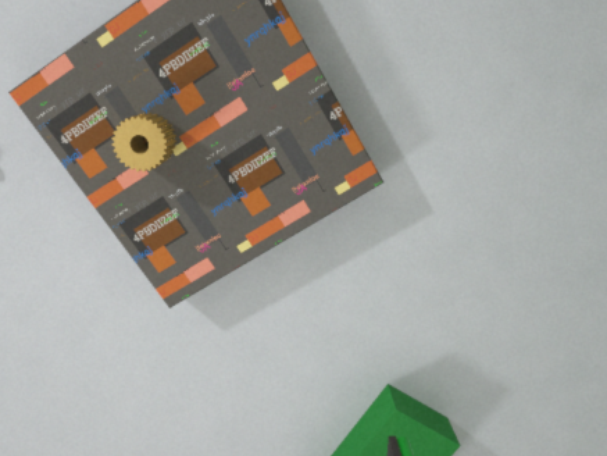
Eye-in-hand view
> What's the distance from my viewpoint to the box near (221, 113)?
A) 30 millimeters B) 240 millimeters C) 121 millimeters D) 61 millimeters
B
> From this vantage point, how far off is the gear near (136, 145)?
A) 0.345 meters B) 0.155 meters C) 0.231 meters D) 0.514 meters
C
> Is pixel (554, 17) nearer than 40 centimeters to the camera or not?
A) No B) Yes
B
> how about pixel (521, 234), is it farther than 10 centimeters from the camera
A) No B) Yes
B
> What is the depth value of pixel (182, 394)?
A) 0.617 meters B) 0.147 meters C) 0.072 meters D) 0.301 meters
D
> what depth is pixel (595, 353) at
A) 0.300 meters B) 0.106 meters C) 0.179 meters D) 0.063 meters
A
